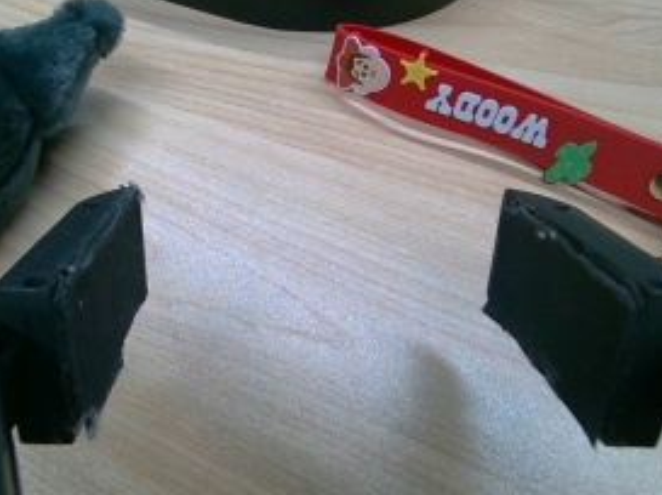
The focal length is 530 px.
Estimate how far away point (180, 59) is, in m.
0.174
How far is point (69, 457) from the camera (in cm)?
10.3
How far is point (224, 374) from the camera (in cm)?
11.3
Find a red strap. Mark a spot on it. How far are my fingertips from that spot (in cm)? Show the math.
Where the fingertips would meet: at (316, 244), depth ≈ 11.2 cm
Red strap: at (413, 78), depth ≈ 14.6 cm
Ahead = object depth - fingertip depth = 14.6 - 11.2 = 3.4 cm
Right of the fingertips ≈ 3.0 cm
Down from the fingertips ≈ -4.3 cm
Straight-line distance = sqrt(ahead^2 + right^2 + down^2) = sqrt(3.4^2 + 3.0^2 + (-4.3)^2) = 6.2 cm
